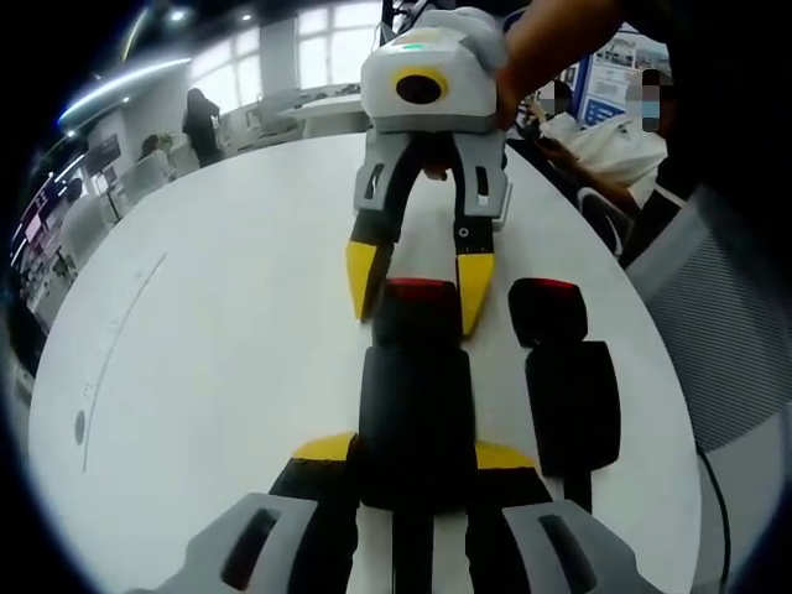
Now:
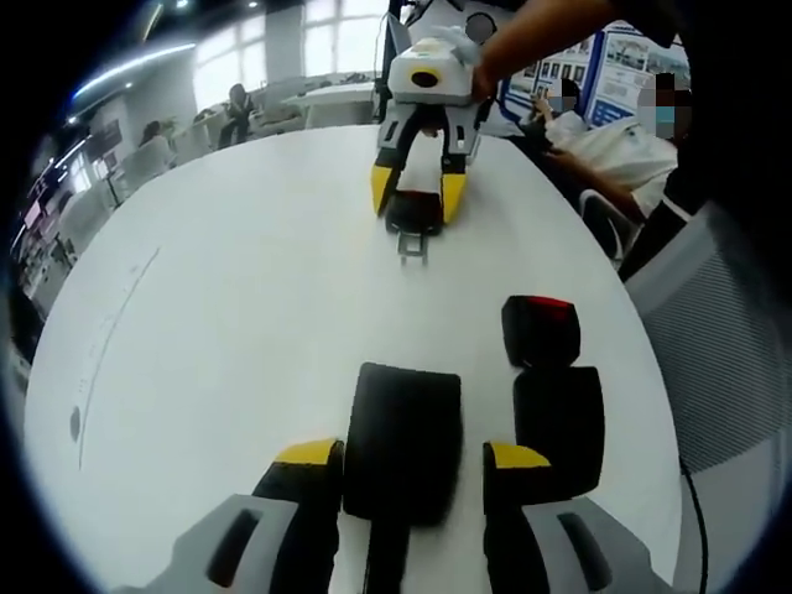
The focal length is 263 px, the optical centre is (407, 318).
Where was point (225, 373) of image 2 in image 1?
[234, 366]
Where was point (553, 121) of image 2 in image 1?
[547, 123]
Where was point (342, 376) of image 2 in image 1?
[353, 364]
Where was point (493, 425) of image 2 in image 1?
[507, 405]
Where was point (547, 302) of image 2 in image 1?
[552, 283]
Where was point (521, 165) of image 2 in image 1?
[517, 164]
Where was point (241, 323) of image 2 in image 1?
[250, 318]
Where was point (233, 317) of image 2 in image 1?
[241, 313]
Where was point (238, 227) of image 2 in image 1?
[243, 230]
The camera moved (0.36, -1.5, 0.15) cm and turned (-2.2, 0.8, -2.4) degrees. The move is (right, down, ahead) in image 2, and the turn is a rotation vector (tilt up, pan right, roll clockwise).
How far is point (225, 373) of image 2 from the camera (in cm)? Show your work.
Same point in image 1: (234, 366)
Lens distortion: too large to triangulate
Depth by eye ≈ 14.2 cm
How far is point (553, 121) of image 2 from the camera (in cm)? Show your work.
Same point in image 1: (547, 123)
Lens distortion: too large to triangulate
Depth by eye ≈ 116.7 cm
